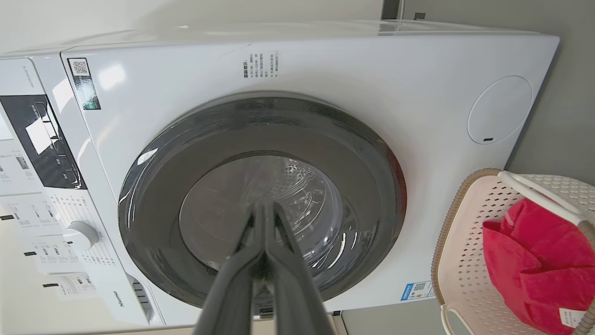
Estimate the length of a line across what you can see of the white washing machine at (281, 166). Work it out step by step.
Physical size ~ 76.9 cm
Edges: (45, 187), (512, 147)
Size in pixels = sqrt((512 - 45)**2 + (187 - 147)**2) = 469 px
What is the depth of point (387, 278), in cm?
60.8
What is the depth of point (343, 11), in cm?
68.7
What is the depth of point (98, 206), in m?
0.447
